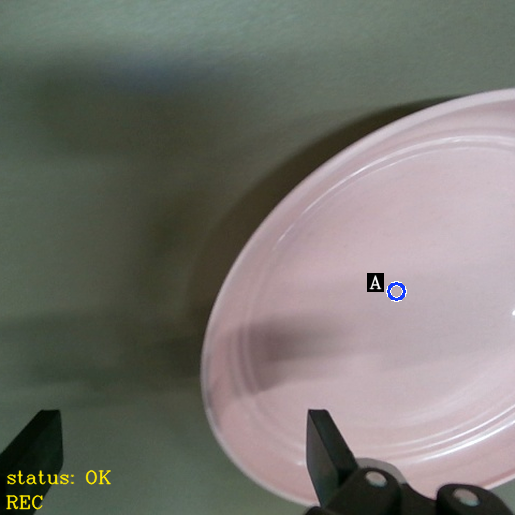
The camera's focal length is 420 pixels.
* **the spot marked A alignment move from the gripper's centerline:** 87 mm to the right, 49 mm up
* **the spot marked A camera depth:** 171 mm
